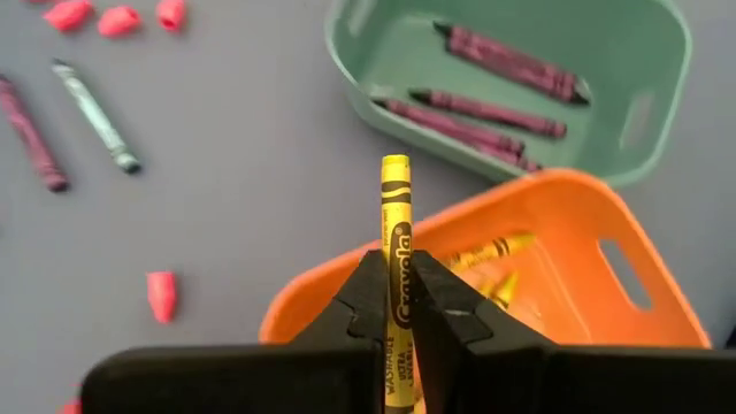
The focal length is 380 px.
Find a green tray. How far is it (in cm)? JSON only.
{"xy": [616, 40], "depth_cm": 19.5}
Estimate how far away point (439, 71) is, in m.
0.229
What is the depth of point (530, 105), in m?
0.224
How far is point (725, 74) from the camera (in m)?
0.231
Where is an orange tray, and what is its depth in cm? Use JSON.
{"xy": [558, 205], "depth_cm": 17.1}
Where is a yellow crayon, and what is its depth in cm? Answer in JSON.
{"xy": [395, 167], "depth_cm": 10.8}
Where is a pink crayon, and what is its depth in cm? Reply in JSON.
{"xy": [441, 99], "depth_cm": 22.0}
